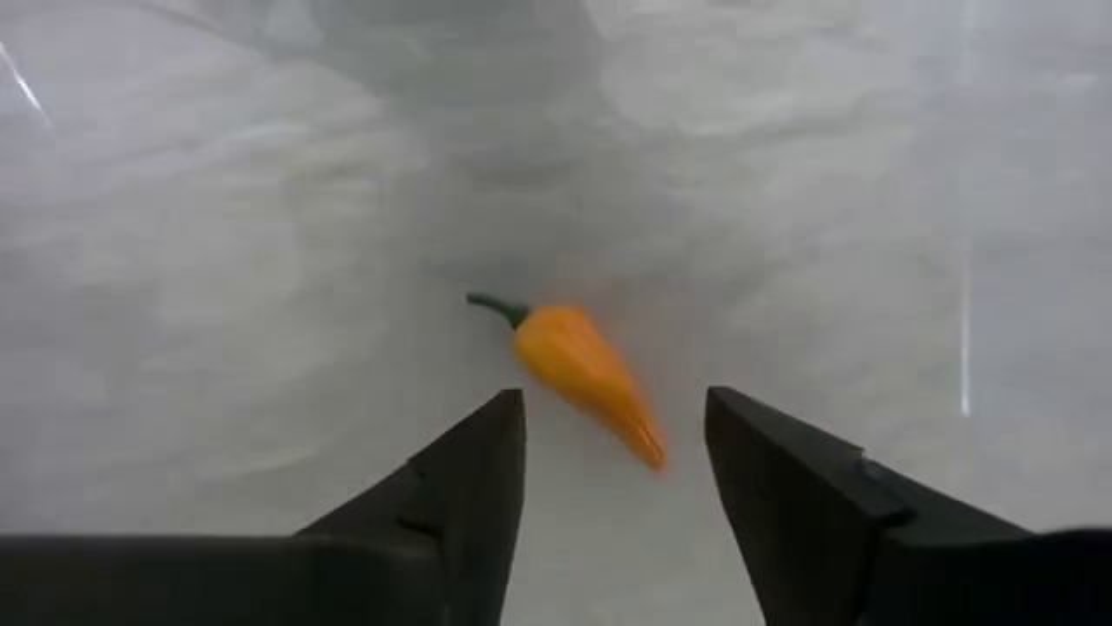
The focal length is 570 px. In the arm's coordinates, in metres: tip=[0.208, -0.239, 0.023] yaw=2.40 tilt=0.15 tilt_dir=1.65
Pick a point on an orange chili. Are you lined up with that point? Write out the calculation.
Orange chili: at (589, 372)
Where the gripper would land: (602, 388)
Offset right in the picture ≈ -0.003 m
Offset up in the picture ≈ 0.004 m
Picture right, in the arm's axes = (cos(yaw), sin(yaw)) = (cos(2.40), sin(2.40)) = (-0.737, 0.675)
Picture up, in the arm's axes = (-sin(yaw), cos(yaw)) = (-0.675, -0.737)
Move = offset right × picture right + offset up × picture up = -0.003 × (-0.737, 0.675) + 0.004 × (-0.675, -0.737) = (0.000, -0.005) m
Goal = tip + move = (0.208, -0.239) + (0.000, -0.005) = (0.208, -0.244) m
Distance to move = √(0.000² + (-0.005)²) = 0.005 m
Lined up (within 0.02 m)? 0.005 < 0.02, so yes
